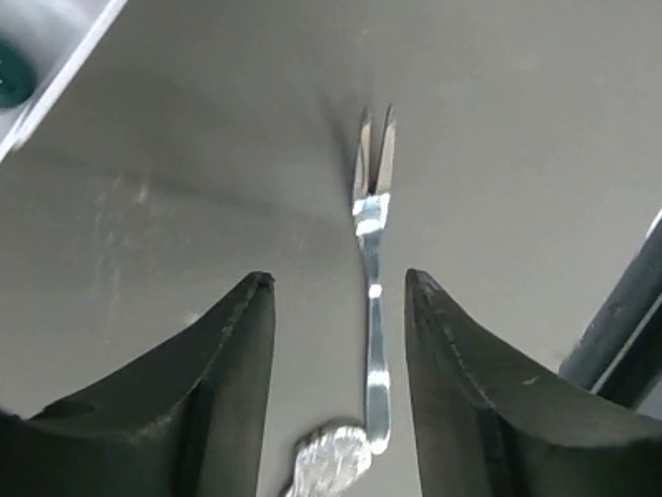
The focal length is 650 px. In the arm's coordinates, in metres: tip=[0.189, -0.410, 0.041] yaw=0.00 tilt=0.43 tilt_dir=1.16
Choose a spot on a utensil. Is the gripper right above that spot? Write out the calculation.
Utensil: at (333, 459)
Spot straight below the gripper: (320, 232)
Offset right in the picture ≈ 0.003 m
Offset up in the picture ≈ -0.090 m
Picture right, in the arm's axes = (cos(yaw), sin(yaw)) = (cos(0.00), sin(0.00)) = (1.000, 0.000)
Picture up, in the arm's axes = (-sin(yaw), cos(yaw)) = (0.000, 1.000)
Move = offset right × picture right + offset up × picture up = 0.003 × (1.000, 0.000) + (-0.090) × (0.000, 1.000) = (0.003, -0.090) m
New position = tip + move = (0.189, -0.410) + (0.003, -0.090) = (0.192, -0.500) m
Length of the move = √(0.003² + (-0.090)²) = 0.090 m
Lined up (within 0.02 m)? 0.090 ≥ 0.02, so no
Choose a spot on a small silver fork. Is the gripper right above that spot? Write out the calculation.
Small silver fork: at (370, 193)
Spot straight below the gripper: (320, 232)
Offset right in the picture ≈ 0.013 m
Offset up in the picture ≈ 0.011 m
Picture right, in the arm's axes = (cos(yaw), sin(yaw)) = (cos(0.00), sin(0.00)) = (1.000, 0.000)
Picture up, in the arm's axes = (-sin(yaw), cos(yaw)) = (0.000, 1.000)
Move = offset right × picture right + offset up × picture up = 0.013 × (1.000, 0.000) + 0.011 × (0.000, 1.000) = (0.013, 0.011) m
New position = tip + move = (0.189, -0.410) + (0.013, 0.011) = (0.202, -0.399) m
Length of the move = √(0.013² + 0.011²) = 0.017 m
Lined up (within 0.02 m)? 0.017 < 0.02, so yes
